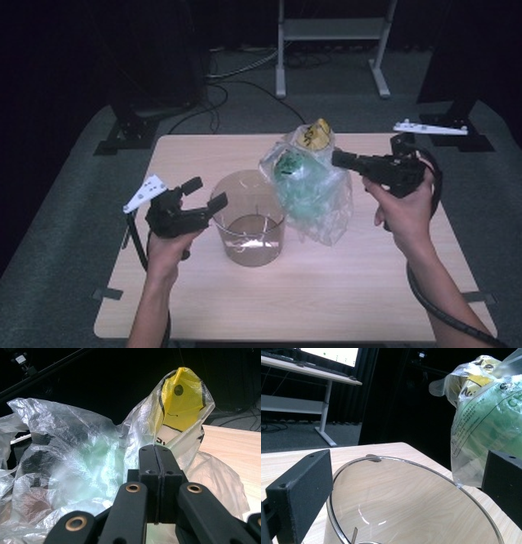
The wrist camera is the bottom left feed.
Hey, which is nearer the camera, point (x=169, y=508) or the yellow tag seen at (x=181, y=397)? point (x=169, y=508)
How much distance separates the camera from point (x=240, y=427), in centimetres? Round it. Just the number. 149
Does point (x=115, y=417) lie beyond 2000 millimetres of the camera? No
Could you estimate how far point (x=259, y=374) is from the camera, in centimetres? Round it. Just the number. 154
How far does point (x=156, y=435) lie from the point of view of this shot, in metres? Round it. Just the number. 0.15
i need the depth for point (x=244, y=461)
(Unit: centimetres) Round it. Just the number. 42
